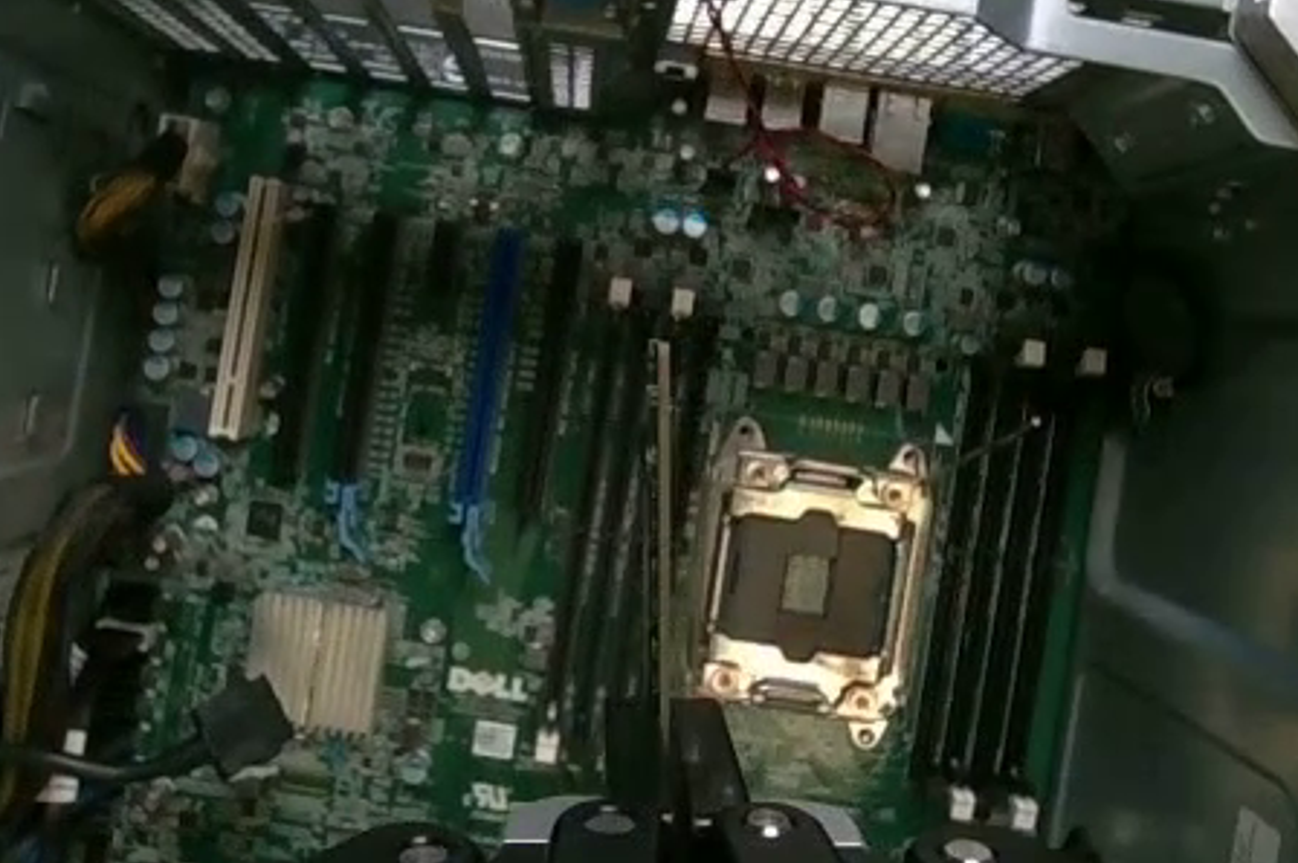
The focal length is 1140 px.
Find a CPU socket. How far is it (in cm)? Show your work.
Pixel: (818, 540)
Edges: (796, 707), (822, 462)
Apparent size = √((822 - 796)² + (707 - 462)²) = 246 px
Physical size ≈ 8.2 cm
Depth = focal length · physical size / apparent size = 1140 · 8.2 / 246 = 38.0 cm
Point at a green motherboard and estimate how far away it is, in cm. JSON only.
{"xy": [418, 531], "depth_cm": 38.4}
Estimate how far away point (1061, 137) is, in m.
0.363
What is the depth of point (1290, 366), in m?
0.293
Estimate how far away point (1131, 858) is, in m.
0.330
